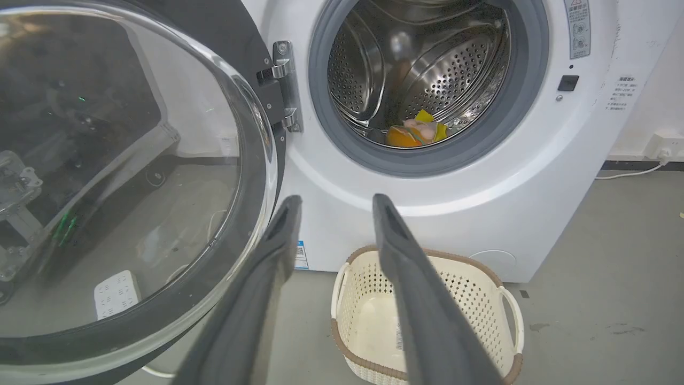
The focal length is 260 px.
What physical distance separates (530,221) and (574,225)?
44.6 cm

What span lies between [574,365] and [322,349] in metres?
0.508

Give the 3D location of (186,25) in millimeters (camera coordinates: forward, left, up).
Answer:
(244, 146, 154)

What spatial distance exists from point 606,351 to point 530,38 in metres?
0.637

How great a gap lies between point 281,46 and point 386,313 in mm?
577

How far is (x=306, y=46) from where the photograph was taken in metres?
0.381

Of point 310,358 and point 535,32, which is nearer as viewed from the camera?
point 535,32

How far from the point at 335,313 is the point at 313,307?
0.663 ft

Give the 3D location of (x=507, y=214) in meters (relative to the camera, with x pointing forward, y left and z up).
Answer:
(0.488, -0.318, -0.052)

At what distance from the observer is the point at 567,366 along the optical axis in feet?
1.604

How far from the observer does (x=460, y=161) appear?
1.497 feet

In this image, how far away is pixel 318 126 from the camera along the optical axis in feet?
1.490

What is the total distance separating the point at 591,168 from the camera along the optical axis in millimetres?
410

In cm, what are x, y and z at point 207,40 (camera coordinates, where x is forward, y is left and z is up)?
(26.4, 13.6, 15.1)

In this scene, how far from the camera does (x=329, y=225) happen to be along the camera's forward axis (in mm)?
567

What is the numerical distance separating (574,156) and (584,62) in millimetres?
143

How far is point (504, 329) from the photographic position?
1.411 ft

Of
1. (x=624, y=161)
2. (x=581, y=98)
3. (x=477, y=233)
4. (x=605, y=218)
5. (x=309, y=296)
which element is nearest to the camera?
(x=581, y=98)

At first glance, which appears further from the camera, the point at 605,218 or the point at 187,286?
the point at 605,218

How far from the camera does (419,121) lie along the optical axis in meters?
0.711

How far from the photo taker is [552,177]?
43.0cm

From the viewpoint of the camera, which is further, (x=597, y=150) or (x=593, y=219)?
(x=593, y=219)

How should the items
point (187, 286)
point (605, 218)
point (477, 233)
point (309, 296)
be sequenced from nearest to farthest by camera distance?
point (187, 286), point (477, 233), point (309, 296), point (605, 218)
